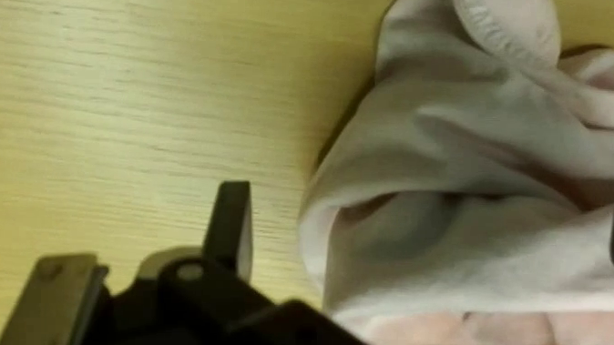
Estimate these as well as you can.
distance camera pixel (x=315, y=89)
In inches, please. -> 11.6in
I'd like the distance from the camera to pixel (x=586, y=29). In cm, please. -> 28.0cm
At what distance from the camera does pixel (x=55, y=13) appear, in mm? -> 272mm
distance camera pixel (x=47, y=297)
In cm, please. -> 10.4cm
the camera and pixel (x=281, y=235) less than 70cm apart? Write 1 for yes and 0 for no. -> 1
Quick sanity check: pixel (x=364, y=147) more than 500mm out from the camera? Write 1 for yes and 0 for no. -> 0
